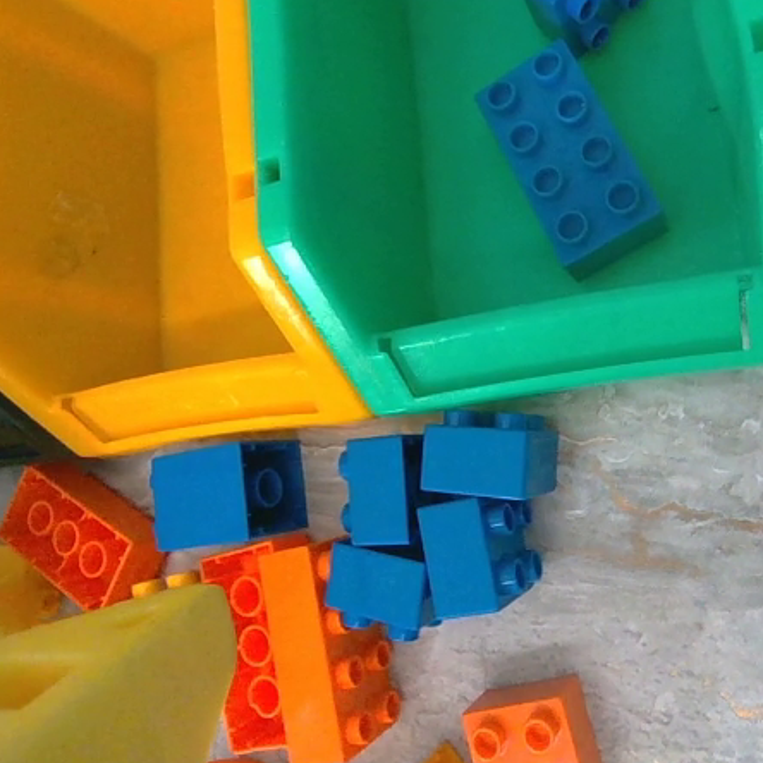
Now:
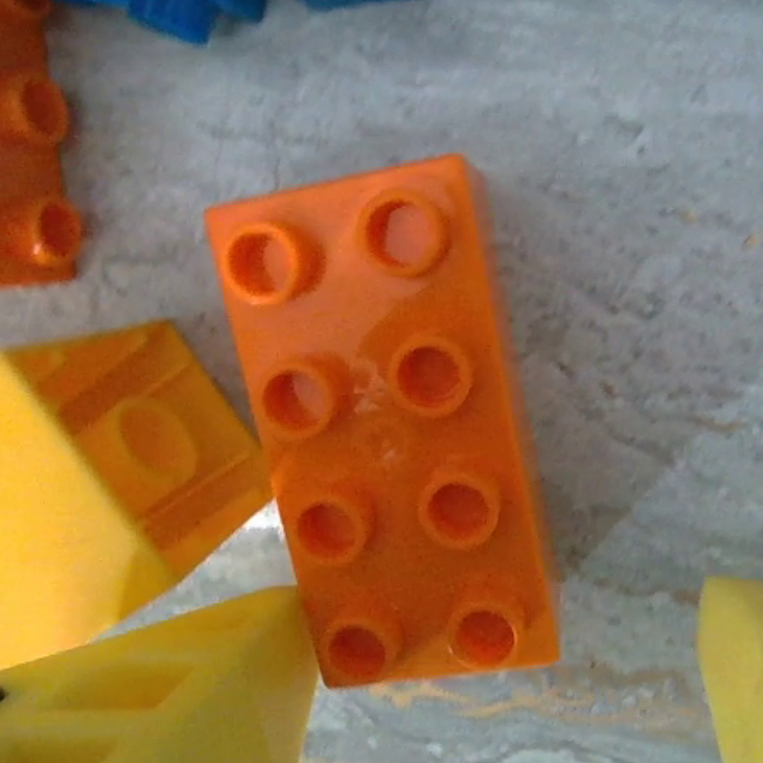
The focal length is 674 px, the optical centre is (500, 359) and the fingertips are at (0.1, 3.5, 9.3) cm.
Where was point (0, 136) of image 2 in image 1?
[369, 671]
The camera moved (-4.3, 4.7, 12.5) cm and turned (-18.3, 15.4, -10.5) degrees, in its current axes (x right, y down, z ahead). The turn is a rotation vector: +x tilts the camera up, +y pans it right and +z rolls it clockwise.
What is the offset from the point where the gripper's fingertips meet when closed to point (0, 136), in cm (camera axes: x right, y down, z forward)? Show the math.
In image 1: (369, 671)
Lens distortion: small
Corrected for the turn = (369, 671) rotated by (18.3, -15.4, 10.5) degrees = (148, 409)
Shift in y = 409 - 136 = 273 px
Pixels from centre = 409 - 359 = 50 px
Depth = (focal length * move down - pixels from centre * move ahead) / shift = (674 * 4.7 - 50 * 12.5) / 273 = (3167.8 - 625) / 273 = 2542.8 / 273 = 9.3 cm
Right of the camera = (x - centre x) * depth / focal length = (0 - 500) * 9.3 / 674 = -6.9 cm
Down from the camera = (y - centre y) * depth / focal length = (136 - 359) * 9.3 / 674 = -3.1 cm
Offset = (right, down, depth) - fingertips = (-6.9, -3.1, 9.3) - (0.1, 3.5, 9.3) = (-7.0, -6.6, 0.0) cm
Is that point where the fingertips would close? no
